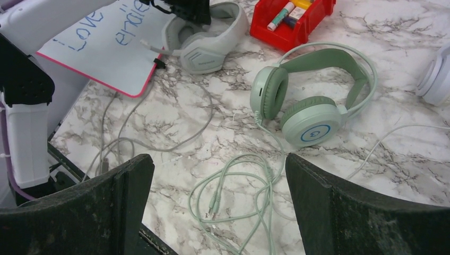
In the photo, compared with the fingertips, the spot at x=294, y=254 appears lower.
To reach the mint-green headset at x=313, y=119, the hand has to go right.
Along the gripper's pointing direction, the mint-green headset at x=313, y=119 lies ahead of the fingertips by 0.16 metres.
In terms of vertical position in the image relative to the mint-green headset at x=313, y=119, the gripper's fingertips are further down.
